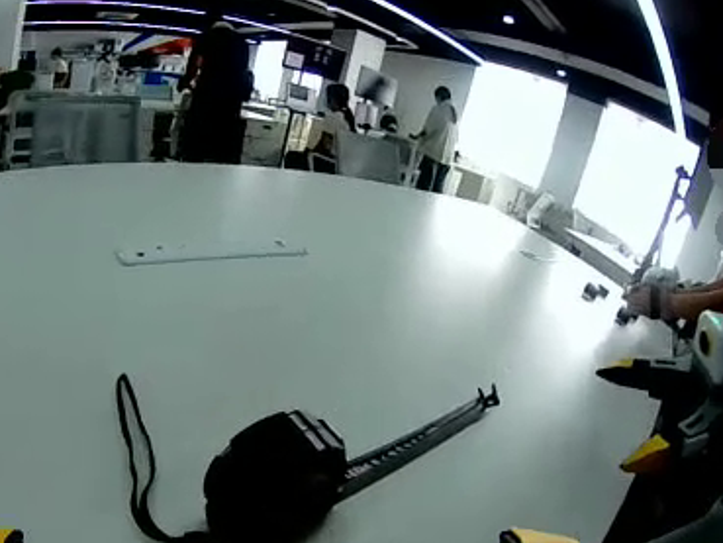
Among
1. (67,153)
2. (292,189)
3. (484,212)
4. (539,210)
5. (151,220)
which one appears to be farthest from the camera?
(539,210)

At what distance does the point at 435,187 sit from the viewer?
4706 mm

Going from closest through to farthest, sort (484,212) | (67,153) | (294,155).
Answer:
(67,153) → (484,212) → (294,155)

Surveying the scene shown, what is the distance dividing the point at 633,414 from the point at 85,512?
754mm

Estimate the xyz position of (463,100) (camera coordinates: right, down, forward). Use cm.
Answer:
(166.8, -269.5, 599.5)

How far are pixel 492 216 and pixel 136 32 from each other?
21.890ft

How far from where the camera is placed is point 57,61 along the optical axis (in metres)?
4.232

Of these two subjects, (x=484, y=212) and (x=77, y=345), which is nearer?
(x=77, y=345)

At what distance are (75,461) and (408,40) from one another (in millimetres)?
7238

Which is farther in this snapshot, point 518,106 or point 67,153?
point 518,106

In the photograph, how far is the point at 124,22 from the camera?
16.867ft

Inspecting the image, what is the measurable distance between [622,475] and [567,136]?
5.686 m

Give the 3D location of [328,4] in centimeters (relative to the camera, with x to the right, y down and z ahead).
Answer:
(-26.0, -395.3, 517.0)

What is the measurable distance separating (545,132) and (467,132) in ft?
4.278

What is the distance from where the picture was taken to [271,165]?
12.083 ft

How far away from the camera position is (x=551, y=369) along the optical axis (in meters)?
0.592

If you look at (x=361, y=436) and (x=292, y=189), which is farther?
(x=292, y=189)

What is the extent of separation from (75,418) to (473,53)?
254.91 inches

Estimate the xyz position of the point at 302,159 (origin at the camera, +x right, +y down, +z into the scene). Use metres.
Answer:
(-0.483, -0.994, 3.540)

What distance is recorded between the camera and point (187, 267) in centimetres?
51.1

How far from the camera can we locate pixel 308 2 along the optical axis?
5.582 meters

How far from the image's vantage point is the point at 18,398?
23.0 cm

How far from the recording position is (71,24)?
4577 mm
